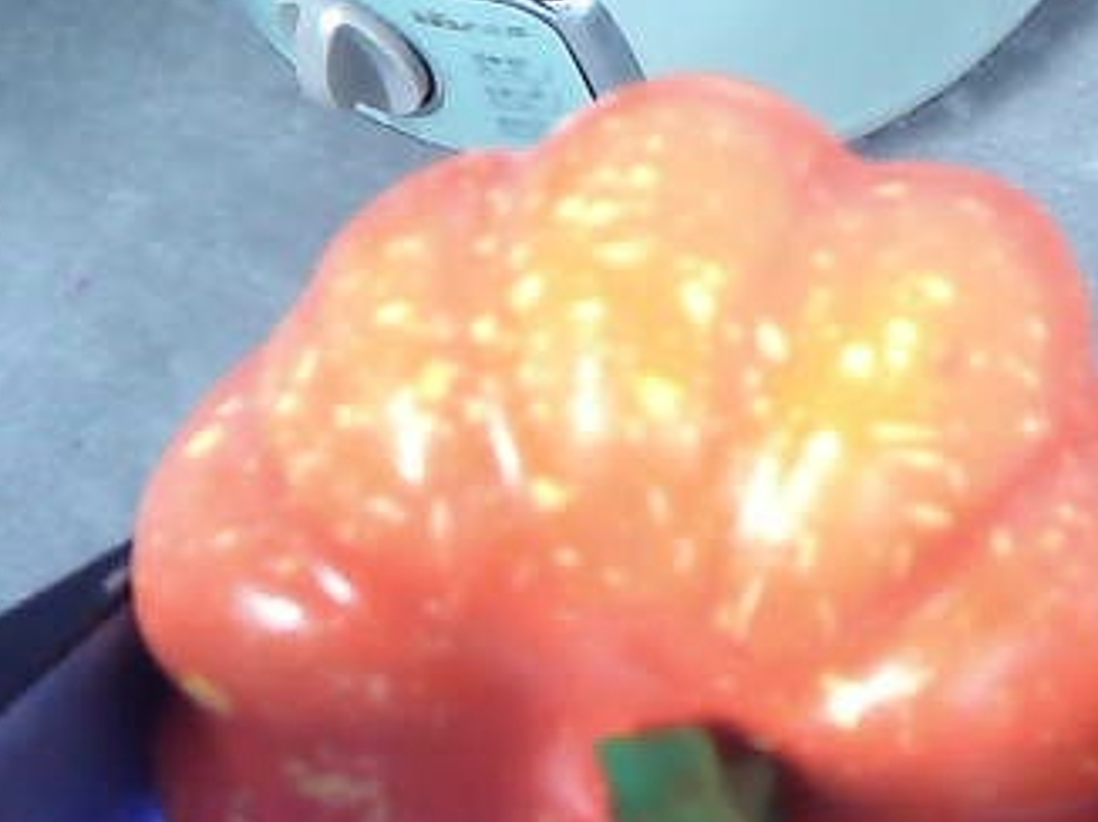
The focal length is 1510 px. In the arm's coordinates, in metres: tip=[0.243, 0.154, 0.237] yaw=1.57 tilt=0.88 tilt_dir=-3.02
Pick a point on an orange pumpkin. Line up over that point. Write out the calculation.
Orange pumpkin: pixel (682, 439)
Going straight down, the gripper lands at: (672, 557)
Gap right in the picture ≈ 0.007 m
Gap up in the picture ≈ -0.008 m (as if seen from straight overhead; perspective puts the point's pixel above the landing spot)
Picture right, in the arm's axes = (cos(yaw), sin(yaw)) = (cos(1.57), sin(1.57)) = (0.001, 1.000)
Picture up, in the arm's axes = (-sin(yaw), cos(yaw)) = (-1.000, 0.001)
Move = gap right · picture right + gap up · picture up = 0.007 · (0.001, 1.000) + (-0.008) · (-1.000, 0.001) = (0.008, 0.007) m
New position = tip + move = (0.243, 0.154) + (0.008, 0.007) = (0.251, 0.161) m
Distance to move = √(0.008² + 0.007²) = 0.011 m
Lined up before the move (within 0.02 m)? 0.011 < 0.02, so yes
